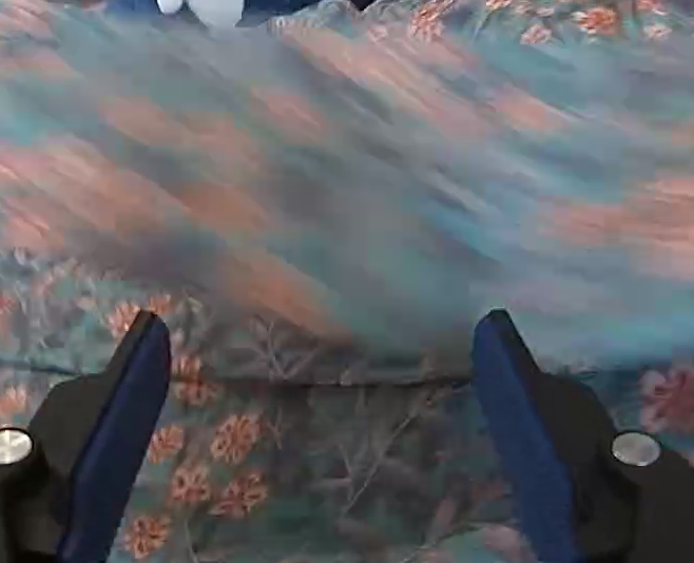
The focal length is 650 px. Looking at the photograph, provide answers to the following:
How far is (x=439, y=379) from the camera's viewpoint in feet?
0.595

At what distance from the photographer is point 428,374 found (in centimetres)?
18.4

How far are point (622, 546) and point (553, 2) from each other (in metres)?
0.247

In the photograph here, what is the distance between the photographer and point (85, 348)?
0.273 metres

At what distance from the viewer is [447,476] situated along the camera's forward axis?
6.23 inches

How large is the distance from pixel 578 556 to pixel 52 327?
289 millimetres

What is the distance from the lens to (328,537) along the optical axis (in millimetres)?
161

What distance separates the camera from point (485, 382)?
0.111 m

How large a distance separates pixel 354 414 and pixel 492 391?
8.6 cm

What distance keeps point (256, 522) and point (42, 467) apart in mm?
111

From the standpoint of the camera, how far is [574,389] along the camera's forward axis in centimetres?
9.3

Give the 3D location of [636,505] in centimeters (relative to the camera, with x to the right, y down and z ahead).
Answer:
(3.5, 2.9, 7.1)

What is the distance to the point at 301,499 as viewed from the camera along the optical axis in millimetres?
176

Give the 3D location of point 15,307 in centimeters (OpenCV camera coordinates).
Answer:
(-18.7, 2.1, 33.6)

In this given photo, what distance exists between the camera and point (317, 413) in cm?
19.6

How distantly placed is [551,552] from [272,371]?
0.151m

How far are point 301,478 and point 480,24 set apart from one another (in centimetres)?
20.7

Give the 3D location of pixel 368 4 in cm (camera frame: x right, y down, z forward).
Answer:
(1.5, -17.6, 38.8)
